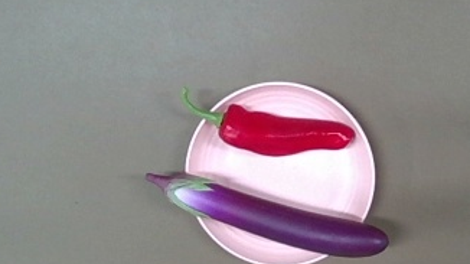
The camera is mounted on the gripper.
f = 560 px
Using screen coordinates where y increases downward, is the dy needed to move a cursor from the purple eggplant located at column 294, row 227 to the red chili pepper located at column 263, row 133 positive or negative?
Negative.

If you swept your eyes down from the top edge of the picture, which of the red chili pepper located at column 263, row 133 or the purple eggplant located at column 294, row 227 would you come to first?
The red chili pepper.

